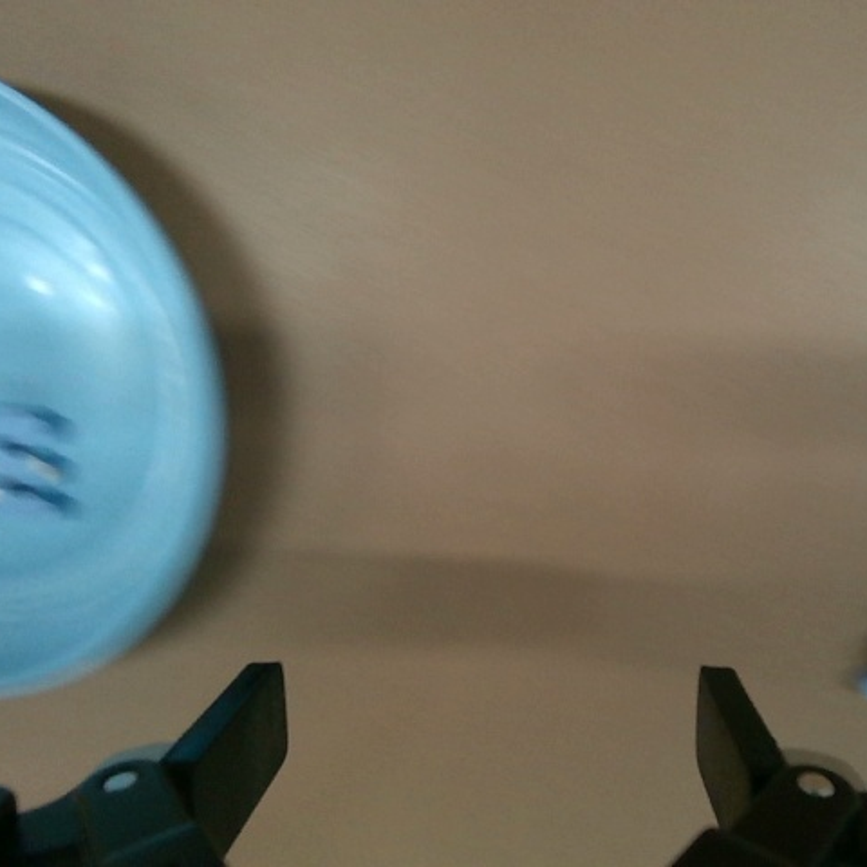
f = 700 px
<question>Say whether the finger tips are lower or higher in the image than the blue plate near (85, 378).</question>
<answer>lower</answer>
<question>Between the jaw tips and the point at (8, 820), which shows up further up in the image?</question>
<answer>the jaw tips</answer>
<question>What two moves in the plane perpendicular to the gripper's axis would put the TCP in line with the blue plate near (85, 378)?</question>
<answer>left: 0.137 m / up: 0.077 m</answer>
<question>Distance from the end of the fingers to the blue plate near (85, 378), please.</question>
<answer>roughly 0.173 m</answer>
